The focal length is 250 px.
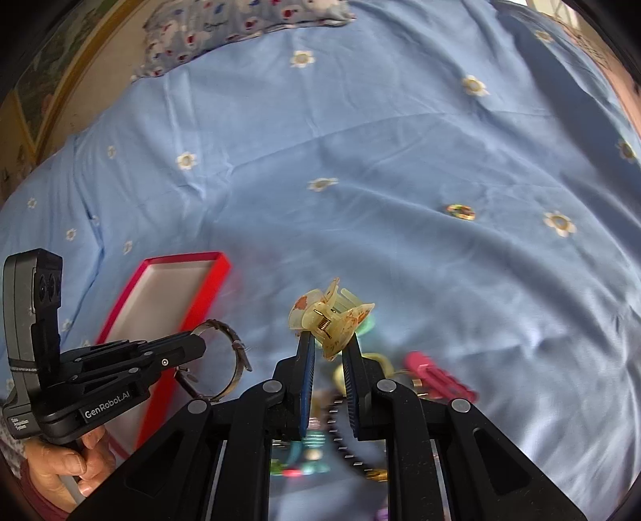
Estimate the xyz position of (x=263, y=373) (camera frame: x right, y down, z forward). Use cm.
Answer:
(-5.3, 8.4, 19.5)

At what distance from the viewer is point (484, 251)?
0.18m

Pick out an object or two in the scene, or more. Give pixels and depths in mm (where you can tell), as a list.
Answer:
- flowered blue sheet (360, 160): 350 mm
- patterned pillow (240, 19)
- pink hair clip (436, 374): 141 mm
- small multicolour ring (461, 211)

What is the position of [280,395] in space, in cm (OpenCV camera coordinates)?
(-1.4, 3.8, 7.1)

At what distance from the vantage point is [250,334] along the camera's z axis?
22.7cm

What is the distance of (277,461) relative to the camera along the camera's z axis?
5.19 inches

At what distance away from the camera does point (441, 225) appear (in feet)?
0.72

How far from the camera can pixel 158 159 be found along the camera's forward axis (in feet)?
1.42

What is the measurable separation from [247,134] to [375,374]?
49.1 cm

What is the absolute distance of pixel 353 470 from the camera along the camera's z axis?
0.396ft

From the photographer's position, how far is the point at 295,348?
0.20 meters

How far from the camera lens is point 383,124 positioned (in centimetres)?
34.7

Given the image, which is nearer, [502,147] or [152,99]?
[502,147]

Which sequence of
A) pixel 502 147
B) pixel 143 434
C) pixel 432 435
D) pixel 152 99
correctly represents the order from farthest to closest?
pixel 152 99 > pixel 502 147 > pixel 143 434 > pixel 432 435

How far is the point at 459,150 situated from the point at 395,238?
0.21 meters

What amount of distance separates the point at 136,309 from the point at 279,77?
0.50 metres

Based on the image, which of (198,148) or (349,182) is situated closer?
(349,182)

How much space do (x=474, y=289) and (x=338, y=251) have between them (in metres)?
0.14
